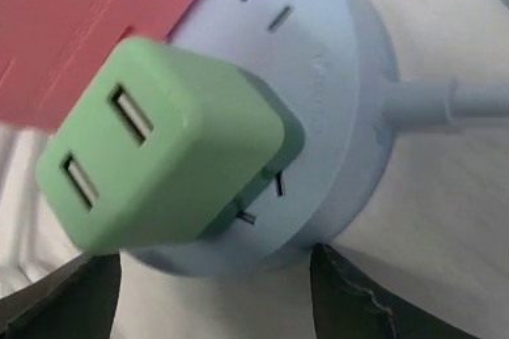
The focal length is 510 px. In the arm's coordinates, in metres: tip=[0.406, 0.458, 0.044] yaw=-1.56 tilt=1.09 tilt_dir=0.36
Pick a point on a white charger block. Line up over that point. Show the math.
White charger block: at (278, 13)
Spot straight below the gripper: (214, 255)
Offset right in the image ≈ 0.031 m
Offset up in the image ≈ 0.060 m
Image right, in the arm's axes = (cos(yaw), sin(yaw)) = (cos(-1.56), sin(-1.56)) = (0.011, -1.000)
Image up, in the arm's axes = (-sin(yaw), cos(yaw)) = (1.000, 0.011)
Move = offset right × image right + offset up × image up = 0.031 × (0.011, -1.000) + 0.060 × (1.000, 0.011) = (0.060, -0.030) m
Target = tip + move = (0.406, 0.458) + (0.060, -0.030) = (0.466, 0.428) m
Length of the move = √(0.060² + (-0.030)²) = 0.067 m
Lined up before moving (within 0.02 m)? 0.067 ≥ 0.02, so no
